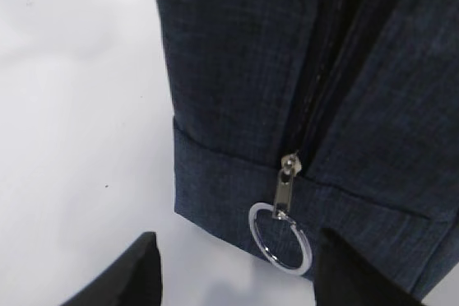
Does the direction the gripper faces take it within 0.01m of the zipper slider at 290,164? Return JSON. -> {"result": false}
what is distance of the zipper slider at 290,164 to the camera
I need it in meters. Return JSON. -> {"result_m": 0.125}
